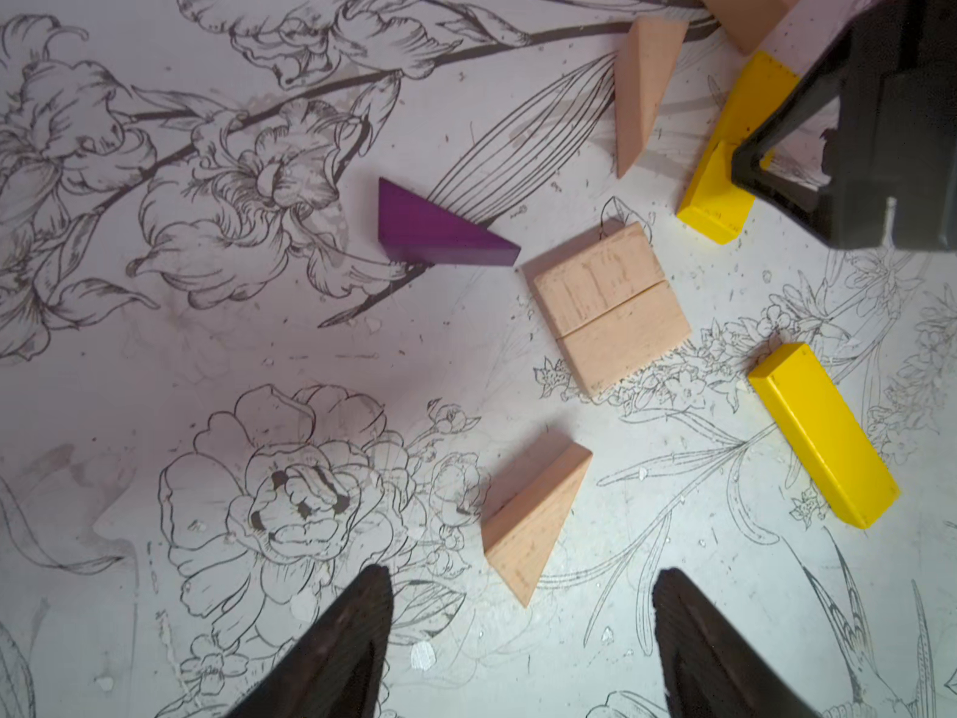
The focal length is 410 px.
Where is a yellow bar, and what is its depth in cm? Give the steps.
Location: (791, 382)
Edges: (773, 353), (878, 517)
Span in pixels = √((878 - 773)² + (517 - 353)²) = 195 px
True span ≈ 9.6 cm
Distance = focal length × true span / span in pixels = 410 × 9.6 / 195 = 20.2 cm
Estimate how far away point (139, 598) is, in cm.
17.2
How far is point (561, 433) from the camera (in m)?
0.203
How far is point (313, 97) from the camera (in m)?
0.192
